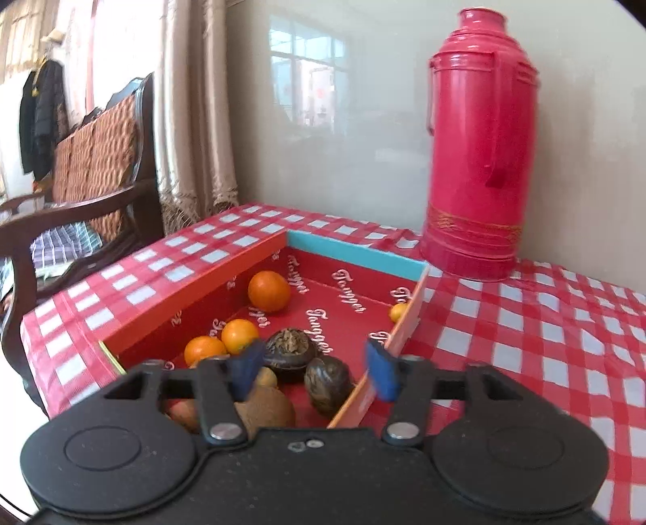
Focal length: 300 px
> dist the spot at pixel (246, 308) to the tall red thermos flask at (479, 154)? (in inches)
Just about 12.1 in.
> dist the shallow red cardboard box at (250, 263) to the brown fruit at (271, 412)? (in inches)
Just about 6.9 in.
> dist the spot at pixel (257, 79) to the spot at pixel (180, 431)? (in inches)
Just about 27.5 in.
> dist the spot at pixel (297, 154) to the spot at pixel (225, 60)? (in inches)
Just about 11.4 in.
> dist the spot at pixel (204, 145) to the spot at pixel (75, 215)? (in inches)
Just about 13.8 in.
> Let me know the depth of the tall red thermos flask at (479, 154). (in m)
It's about 0.282 m away.
